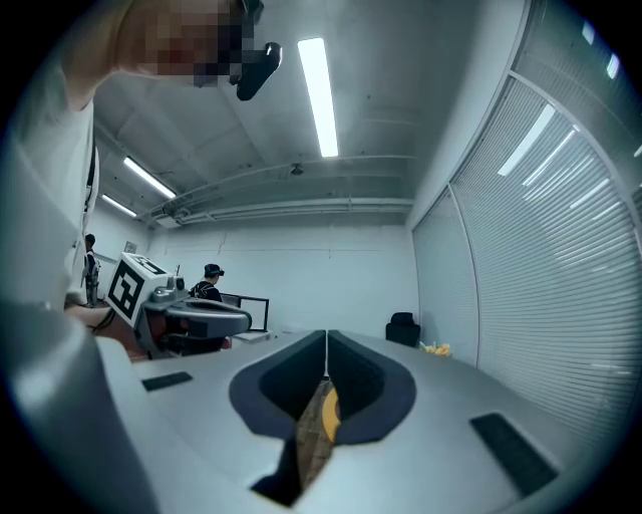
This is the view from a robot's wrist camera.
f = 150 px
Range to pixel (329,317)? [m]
~2.29 meters
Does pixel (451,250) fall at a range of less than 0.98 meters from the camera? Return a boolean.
false
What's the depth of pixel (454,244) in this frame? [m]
~1.18 meters
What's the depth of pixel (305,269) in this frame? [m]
~2.59 meters
